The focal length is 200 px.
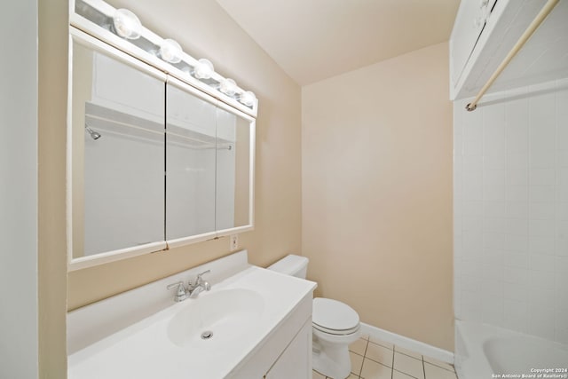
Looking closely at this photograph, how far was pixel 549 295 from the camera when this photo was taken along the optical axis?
1.20 meters

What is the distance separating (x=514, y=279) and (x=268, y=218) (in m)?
1.67

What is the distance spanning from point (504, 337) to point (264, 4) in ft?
8.41

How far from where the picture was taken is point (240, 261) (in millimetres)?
1295

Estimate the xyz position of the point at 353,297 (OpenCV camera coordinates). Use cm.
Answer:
(63, 98, 182)

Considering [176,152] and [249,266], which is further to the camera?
[249,266]

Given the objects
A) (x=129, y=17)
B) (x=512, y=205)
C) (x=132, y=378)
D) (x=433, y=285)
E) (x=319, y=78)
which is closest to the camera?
(x=132, y=378)

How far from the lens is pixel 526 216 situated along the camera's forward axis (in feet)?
4.09

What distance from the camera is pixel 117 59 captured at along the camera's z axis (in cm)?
75

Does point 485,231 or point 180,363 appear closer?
point 180,363

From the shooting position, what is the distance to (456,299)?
1.42 metres

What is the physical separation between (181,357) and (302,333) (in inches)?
23.2

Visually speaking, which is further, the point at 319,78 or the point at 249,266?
the point at 319,78

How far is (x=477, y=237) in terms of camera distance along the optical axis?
1.37 meters

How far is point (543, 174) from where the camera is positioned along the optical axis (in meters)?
1.20

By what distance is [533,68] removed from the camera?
1112 mm

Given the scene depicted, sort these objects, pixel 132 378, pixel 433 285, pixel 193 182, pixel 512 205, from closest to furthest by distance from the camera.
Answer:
1. pixel 132 378
2. pixel 193 182
3. pixel 512 205
4. pixel 433 285

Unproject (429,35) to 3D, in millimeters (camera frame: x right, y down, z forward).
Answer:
(1030, -1089, 1414)

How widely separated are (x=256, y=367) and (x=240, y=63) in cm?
162

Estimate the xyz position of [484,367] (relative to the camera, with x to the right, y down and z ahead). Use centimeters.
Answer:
(110, 97, 110)

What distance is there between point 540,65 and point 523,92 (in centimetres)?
20

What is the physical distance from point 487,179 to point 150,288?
6.76ft

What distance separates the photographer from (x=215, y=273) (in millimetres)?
1137
